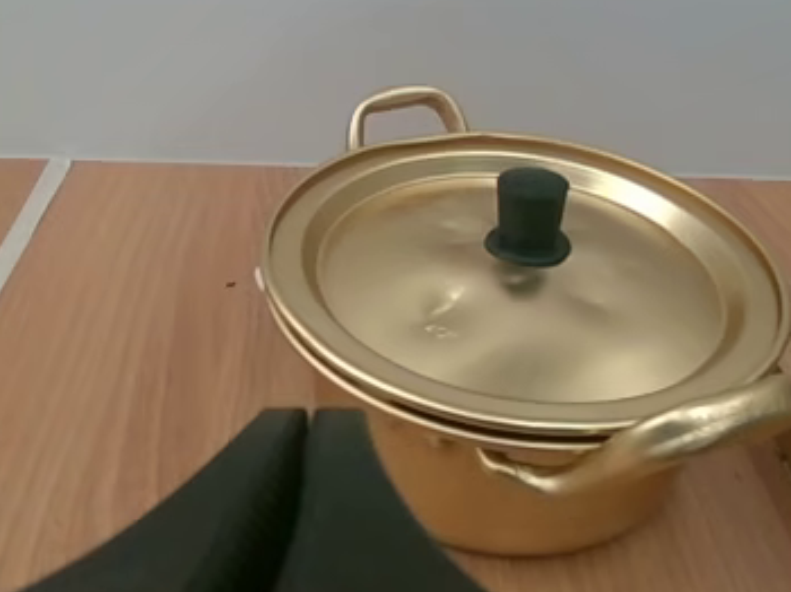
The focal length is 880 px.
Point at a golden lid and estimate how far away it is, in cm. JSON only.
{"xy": [423, 265], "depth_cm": 28.0}
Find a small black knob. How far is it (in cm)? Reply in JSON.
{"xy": [529, 240], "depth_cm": 27.7}
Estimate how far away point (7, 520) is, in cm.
27.4
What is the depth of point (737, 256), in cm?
30.0
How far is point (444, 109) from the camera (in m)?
0.37
